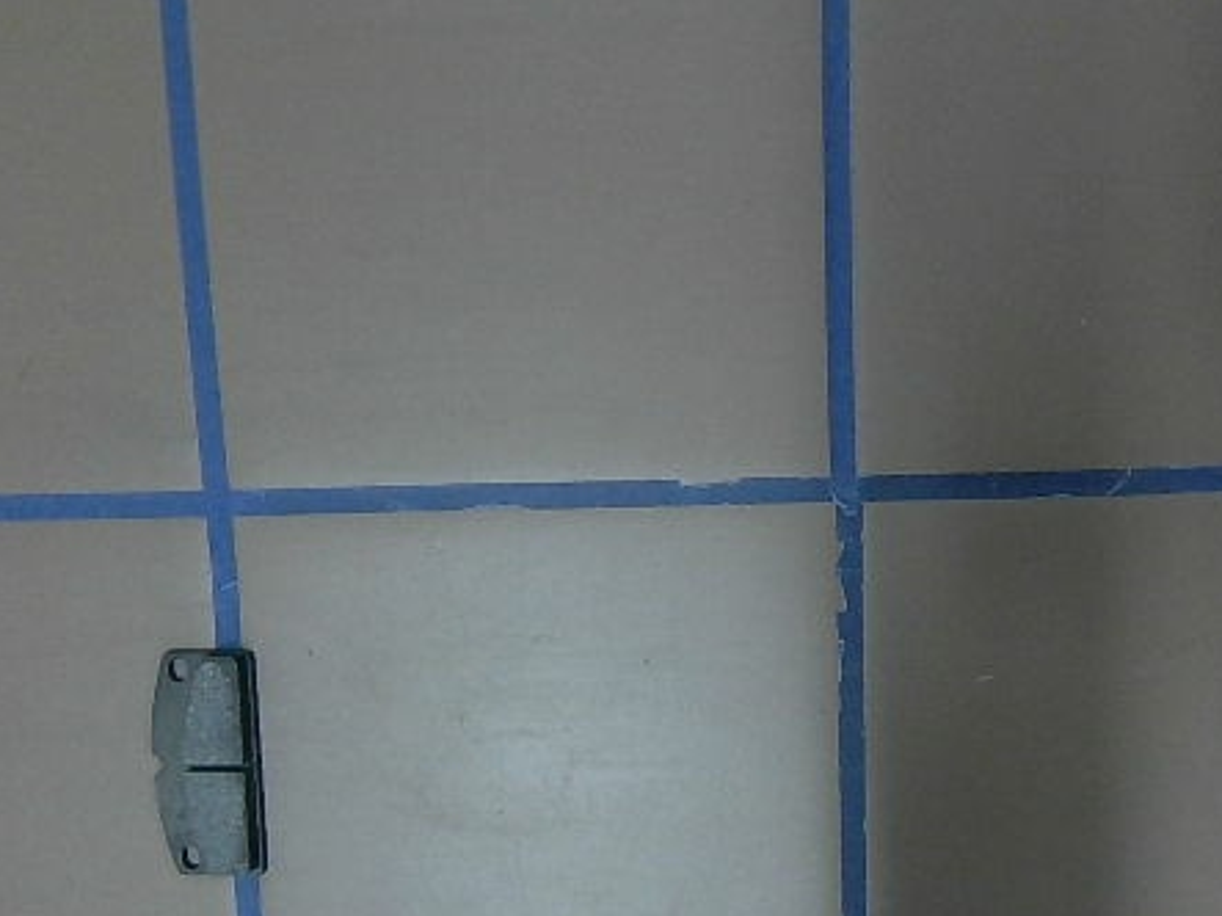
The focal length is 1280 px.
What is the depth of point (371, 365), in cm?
48.4
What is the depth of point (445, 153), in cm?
47.3
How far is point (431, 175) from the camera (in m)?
0.474
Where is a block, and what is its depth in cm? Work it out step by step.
Position in the image: (208, 760)
Endpoints: (201, 650), (214, 876)
Apparent size = sqrt((214 - 201)**2 + (876 - 650)**2) = 226 px
True size ~ 8.9 cm
Depth = focal length * true size / apparent size = 1280 * 8.9 / 226 = 50.4 cm
